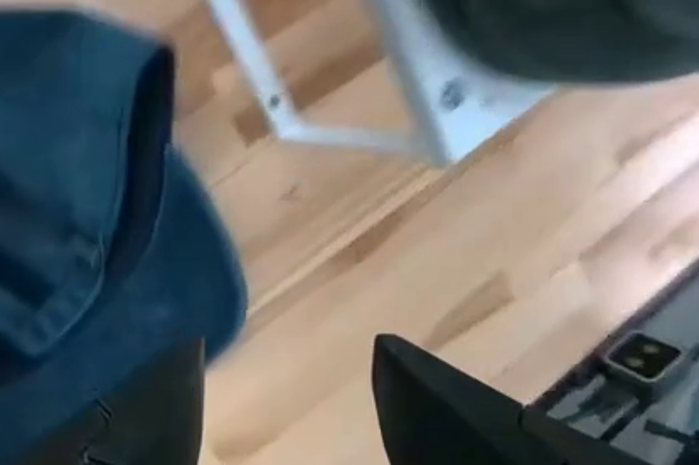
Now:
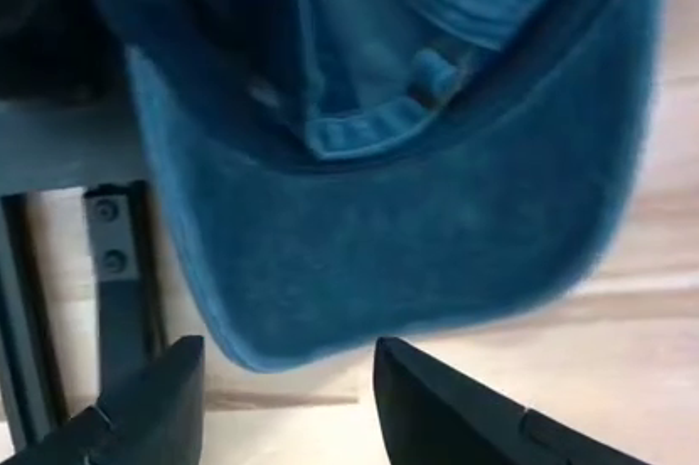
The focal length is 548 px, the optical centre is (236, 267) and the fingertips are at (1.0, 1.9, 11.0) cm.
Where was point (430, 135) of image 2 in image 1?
[106, 287]
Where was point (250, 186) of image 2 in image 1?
[6, 402]
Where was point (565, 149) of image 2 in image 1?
[191, 252]
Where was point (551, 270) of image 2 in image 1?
[229, 312]
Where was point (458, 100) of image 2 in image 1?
[110, 260]
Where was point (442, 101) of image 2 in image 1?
[101, 266]
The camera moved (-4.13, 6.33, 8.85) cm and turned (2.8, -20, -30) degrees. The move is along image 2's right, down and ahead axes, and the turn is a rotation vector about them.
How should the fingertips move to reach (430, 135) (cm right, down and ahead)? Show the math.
Same point in image 1: (106, 287)
Lens distortion: small
With the camera's turn undone = (106, 287) rotated by (-2.8, 20, 30) degrees = (292, 295)
Disparity in y = 295 − 135 = 160 px
Pixels from centre = 295 − 267 = 28 px
Depth = (focal length × move down − pixels from centre × move ahead) ÷ disparity = (548 × 6.33 − 28 × 8.85) ÷ 160 = (3468.84 − 247.8) ÷ 160 = 3221.04 ÷ 160 = 20.1 cm
Right of the camera = (x − centre x) × depth ÷ focal length = (430 − 236) × 20.1 ÷ 548 = 7.1 cm
Down from the camera = (y − centre y) × depth ÷ focal length = (135 − 267) × 20.1 ÷ 548 = -4.8 cm
Offset = (right, down, depth) − fingertips = (7.1, -4.8, 20.1) − (1.0, 1.9, 11.0) = (6.1, -6.7, 9.1) cm
Would closing now pinch that exact spot? no
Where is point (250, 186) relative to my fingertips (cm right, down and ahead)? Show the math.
Same point in image 1: (6, 402)
Lens distortion: small
With the camera's turn undone = (6, 402) rotated by (-2.8, 20, 30) degrees = (162, 340)
Disparity in y = 340 − 186 = 154 px
Pixels from centre = 340 − 267 = 73 px
Depth = (focal length × move down − pixels from centre × move ahead) ÷ disparity = (548 × 6.33 − 73 × 8.85) ÷ 154 = (3468.84 − 646.05) ÷ 154 = 2822.79 ÷ 154 = 18.3 cm
Right of the camera = (x − centre x) × depth ÷ focal length = (250 − 236) × 18.3 ÷ 548 = 0.5 cm
Down from the camera = (y − centre y) × depth ÷ focal length = (186 − 267) × 18.3 ÷ 548 = -2.7 cm
Offset = (right, down, depth) − fingertips = (0.5, -2.7, 18.3) − (1.0, 1.9, 11.0) = (-0.5, -4.6, 7.3) cm
Would closing now pinch that exact spot? no
